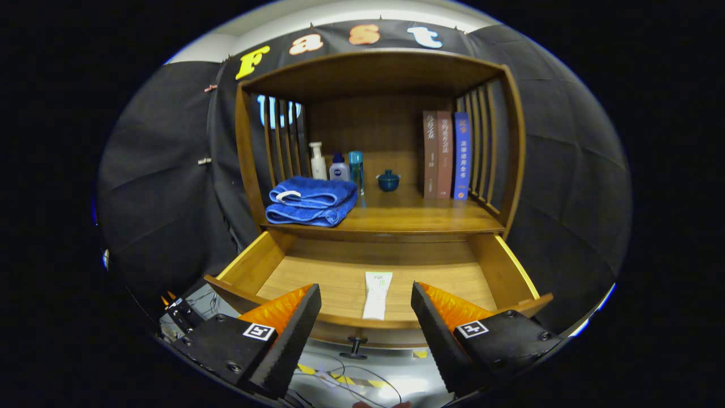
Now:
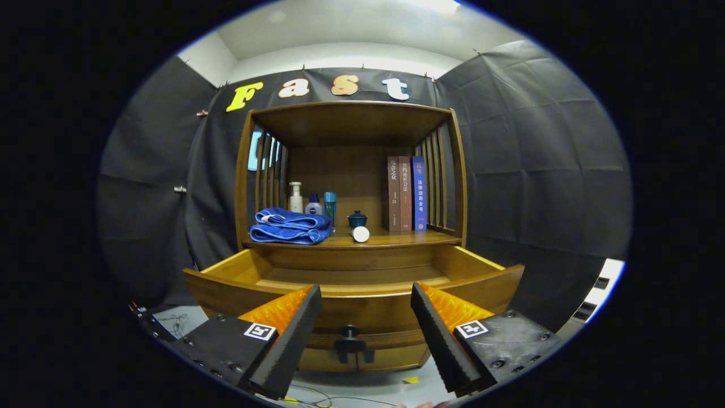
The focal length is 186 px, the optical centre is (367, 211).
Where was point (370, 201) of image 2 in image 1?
[404, 157]
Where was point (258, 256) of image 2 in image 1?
[279, 234]
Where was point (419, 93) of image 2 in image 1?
[454, 42]
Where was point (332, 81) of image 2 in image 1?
[348, 32]
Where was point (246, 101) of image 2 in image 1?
[254, 65]
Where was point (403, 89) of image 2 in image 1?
[434, 38]
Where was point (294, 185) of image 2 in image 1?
[314, 146]
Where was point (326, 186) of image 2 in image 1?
[353, 141]
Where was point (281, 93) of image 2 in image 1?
[291, 50]
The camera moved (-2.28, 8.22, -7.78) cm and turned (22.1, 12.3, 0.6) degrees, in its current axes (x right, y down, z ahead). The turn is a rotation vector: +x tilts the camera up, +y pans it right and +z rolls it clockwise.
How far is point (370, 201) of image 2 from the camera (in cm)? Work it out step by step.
Same point in image 1: (404, 157)
Lens distortion: too large to triangulate
Depth by eye ≈ 72.6 cm
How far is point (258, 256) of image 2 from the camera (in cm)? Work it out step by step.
Same point in image 1: (279, 234)
Lens distortion: too large to triangulate
Depth by eye ≈ 39.2 cm
